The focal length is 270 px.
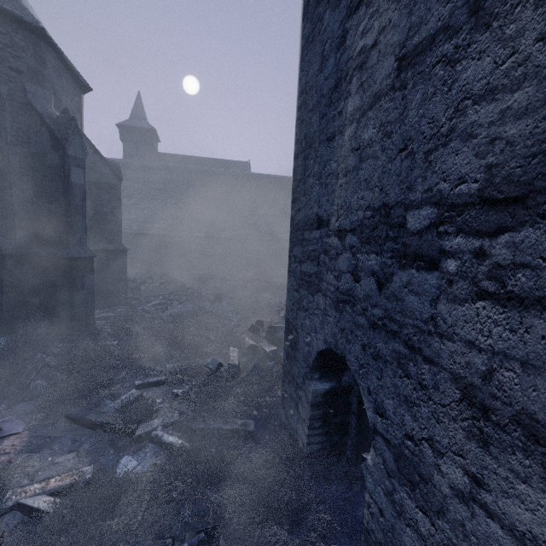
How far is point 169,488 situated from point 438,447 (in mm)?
3082

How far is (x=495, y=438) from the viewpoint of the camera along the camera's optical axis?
3.80 ft

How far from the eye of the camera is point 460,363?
1.32 m

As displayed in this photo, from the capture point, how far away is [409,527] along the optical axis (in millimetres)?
1629

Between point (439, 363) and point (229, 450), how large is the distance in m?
3.22

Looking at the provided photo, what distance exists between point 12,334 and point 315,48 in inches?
331

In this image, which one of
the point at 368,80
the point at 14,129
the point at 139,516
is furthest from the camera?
the point at 14,129

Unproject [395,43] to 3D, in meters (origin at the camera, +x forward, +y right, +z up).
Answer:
(1.81, 0.81, 1.53)

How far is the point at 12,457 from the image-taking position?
11.4 feet

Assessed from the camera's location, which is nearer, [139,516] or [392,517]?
[392,517]

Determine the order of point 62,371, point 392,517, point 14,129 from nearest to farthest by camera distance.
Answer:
point 392,517, point 62,371, point 14,129

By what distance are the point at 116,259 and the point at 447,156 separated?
10.9 m

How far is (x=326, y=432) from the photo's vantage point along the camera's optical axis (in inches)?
129

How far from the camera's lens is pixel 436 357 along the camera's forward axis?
4.78 feet

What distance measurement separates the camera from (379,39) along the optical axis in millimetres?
1984

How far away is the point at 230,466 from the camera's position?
10.8ft

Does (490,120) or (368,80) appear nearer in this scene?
(490,120)

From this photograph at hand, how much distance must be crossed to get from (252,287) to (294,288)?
34.3ft

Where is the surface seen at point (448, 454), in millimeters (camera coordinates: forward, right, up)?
(1378, 885, -915)

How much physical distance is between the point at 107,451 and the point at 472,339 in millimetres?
4503

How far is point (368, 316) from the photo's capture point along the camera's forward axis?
6.77ft

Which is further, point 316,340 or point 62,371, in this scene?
point 62,371

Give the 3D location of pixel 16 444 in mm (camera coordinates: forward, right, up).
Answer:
(3676, -3452, -2315)
